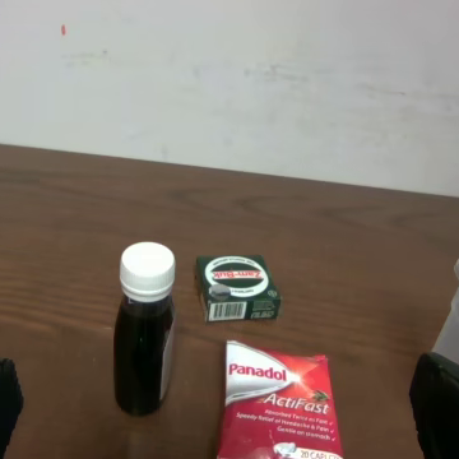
The bottle measures 1.3 inches across.
